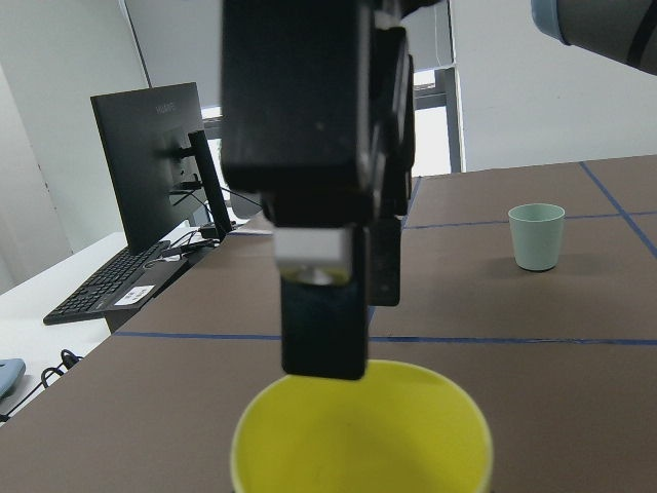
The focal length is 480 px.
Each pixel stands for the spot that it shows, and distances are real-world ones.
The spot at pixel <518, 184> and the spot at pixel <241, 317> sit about 727mm from each other.
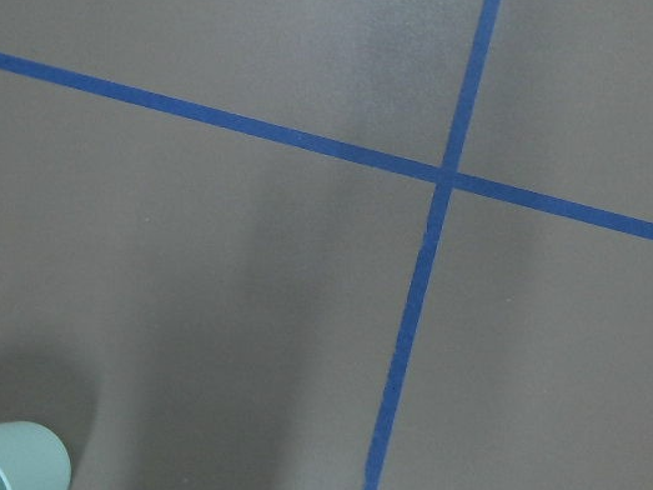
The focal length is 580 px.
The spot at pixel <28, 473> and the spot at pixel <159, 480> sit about 79mm from each other.
